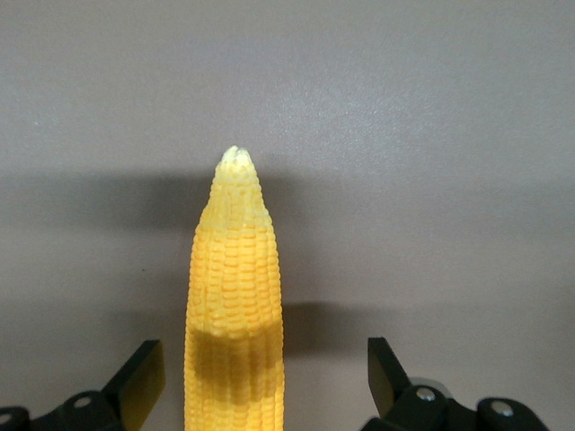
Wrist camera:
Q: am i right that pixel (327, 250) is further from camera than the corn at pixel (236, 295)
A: Yep.
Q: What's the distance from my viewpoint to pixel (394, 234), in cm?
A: 19cm.
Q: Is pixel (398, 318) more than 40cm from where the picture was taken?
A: Nope.
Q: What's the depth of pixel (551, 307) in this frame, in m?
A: 0.20m.
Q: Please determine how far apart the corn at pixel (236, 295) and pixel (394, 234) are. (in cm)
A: 9cm.
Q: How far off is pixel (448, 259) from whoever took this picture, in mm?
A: 192mm.
